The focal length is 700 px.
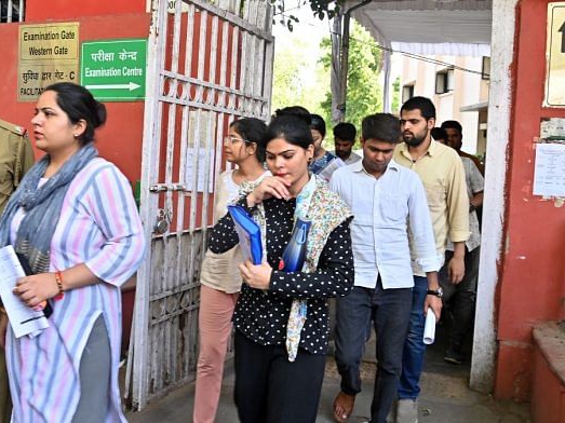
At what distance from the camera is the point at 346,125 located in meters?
6.14

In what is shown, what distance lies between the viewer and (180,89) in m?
4.58

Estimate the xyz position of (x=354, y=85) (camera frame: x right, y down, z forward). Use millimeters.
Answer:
(2622, -4570, 25434)

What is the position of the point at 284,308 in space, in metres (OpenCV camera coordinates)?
(0.01, 0.38, 2.77)

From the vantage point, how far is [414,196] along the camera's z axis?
13.0 feet

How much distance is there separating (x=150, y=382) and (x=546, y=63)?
334cm

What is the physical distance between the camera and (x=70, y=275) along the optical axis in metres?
2.57

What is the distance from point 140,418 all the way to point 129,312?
122 cm

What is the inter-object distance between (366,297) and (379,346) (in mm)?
331

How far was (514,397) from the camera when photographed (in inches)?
191

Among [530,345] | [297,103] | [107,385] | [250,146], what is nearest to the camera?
[107,385]

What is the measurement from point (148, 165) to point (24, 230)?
1520 mm

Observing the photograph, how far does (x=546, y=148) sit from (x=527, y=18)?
88 centimetres

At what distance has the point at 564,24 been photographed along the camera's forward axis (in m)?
4.67

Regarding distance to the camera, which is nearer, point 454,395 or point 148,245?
point 148,245

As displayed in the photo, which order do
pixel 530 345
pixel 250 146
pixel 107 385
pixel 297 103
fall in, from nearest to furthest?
pixel 107 385 → pixel 250 146 → pixel 530 345 → pixel 297 103

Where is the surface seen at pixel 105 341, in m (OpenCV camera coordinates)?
(-0.69, 0.51, 2.70)

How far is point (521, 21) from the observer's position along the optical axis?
15.7 feet

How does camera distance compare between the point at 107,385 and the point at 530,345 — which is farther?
the point at 530,345

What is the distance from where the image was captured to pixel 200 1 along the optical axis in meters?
4.51

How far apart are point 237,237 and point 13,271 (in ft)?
2.91

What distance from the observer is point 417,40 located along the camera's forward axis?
1193 centimetres

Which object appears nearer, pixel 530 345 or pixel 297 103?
pixel 530 345
